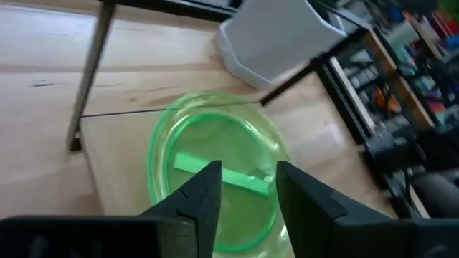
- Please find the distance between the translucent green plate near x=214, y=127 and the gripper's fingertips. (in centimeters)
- Around 11.6 centimetres
